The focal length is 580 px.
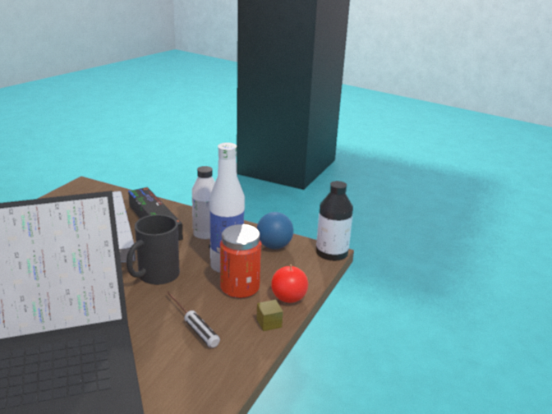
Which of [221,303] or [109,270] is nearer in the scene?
[109,270]

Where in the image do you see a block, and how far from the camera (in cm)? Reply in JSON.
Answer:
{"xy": [269, 315], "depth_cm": 88.2}

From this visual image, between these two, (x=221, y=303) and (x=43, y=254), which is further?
(x=221, y=303)

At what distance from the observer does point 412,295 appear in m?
2.128

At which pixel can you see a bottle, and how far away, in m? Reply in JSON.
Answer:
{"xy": [224, 200], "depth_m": 0.965}

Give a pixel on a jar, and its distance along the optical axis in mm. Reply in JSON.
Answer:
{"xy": [240, 260], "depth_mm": 925}

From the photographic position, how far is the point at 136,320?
899 millimetres

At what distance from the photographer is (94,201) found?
0.853 m

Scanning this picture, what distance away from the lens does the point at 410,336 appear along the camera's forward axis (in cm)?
192.2

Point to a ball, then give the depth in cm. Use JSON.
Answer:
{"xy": [275, 230], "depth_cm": 106.6}

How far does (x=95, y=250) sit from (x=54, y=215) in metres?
0.080

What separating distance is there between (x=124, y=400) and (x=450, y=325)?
58.16 inches

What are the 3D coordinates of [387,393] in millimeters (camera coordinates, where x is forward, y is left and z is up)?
(1688, -320, -539)

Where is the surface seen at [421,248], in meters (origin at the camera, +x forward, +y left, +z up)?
(2.426, -0.600, -0.171)

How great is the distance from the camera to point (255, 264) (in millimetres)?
941

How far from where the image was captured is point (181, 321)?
903 millimetres

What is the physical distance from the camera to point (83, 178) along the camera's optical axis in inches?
53.50

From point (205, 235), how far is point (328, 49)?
1831 millimetres

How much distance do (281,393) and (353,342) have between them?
1.100 ft

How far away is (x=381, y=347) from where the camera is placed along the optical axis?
1864mm
